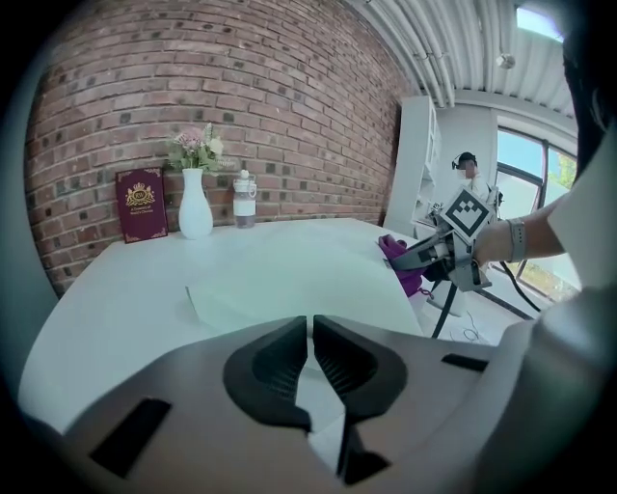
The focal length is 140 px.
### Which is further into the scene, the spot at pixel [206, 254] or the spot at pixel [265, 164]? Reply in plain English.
That would be the spot at pixel [265, 164].

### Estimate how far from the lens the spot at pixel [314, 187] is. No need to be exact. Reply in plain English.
The spot at pixel [314, 187] sits about 738mm away.

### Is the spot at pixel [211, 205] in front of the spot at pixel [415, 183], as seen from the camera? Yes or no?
yes

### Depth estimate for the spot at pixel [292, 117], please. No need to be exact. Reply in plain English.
I'd say 514mm.

